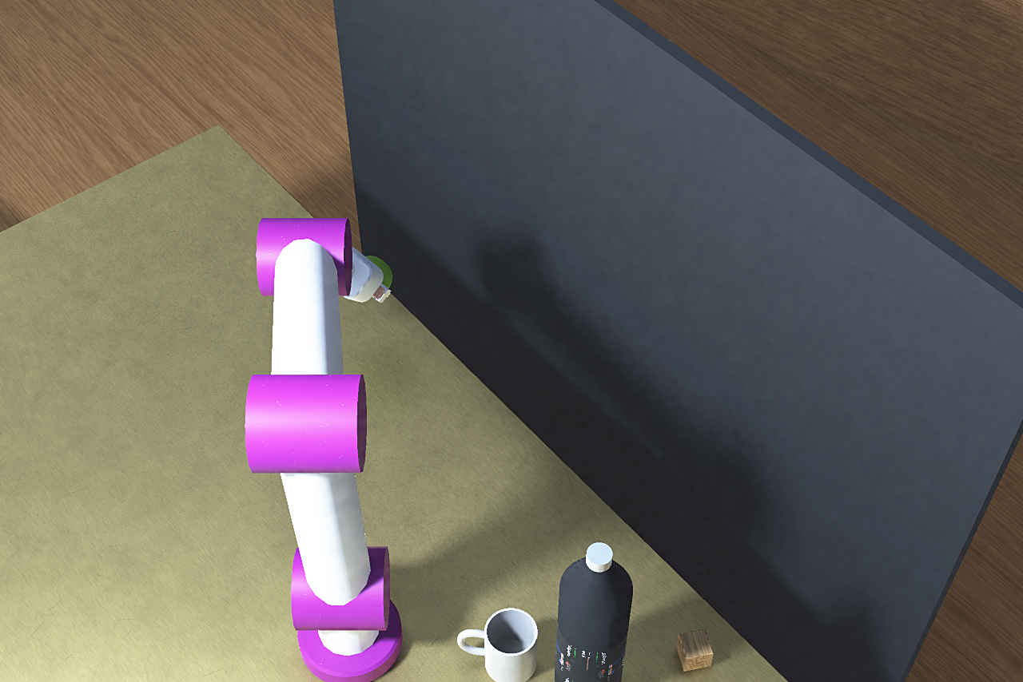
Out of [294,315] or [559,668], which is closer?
[294,315]

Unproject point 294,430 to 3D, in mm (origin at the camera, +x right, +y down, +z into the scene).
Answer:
(-220, 90, 1436)

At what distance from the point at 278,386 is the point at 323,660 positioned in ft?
1.760

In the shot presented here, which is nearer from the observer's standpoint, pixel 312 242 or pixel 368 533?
pixel 312 242

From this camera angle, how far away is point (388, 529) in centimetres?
201.2

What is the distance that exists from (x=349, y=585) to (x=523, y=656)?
25.5cm

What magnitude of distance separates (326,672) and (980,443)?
876 millimetres

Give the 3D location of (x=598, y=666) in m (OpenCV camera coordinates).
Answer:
(0.107, 0.402, 1.748)

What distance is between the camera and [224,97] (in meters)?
4.009

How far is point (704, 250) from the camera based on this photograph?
2.016m

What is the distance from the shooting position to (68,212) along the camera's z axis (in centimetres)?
241.7

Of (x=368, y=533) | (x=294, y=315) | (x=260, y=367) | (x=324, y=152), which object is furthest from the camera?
(x=324, y=152)

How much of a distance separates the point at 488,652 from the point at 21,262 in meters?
1.079

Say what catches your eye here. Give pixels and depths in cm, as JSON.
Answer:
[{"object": "block", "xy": [694, 650], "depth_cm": 185.1}]

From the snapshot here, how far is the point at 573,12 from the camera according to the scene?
198.0 cm

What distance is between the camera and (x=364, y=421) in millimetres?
1517

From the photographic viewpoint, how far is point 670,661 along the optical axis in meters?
1.881

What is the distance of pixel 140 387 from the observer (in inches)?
85.60
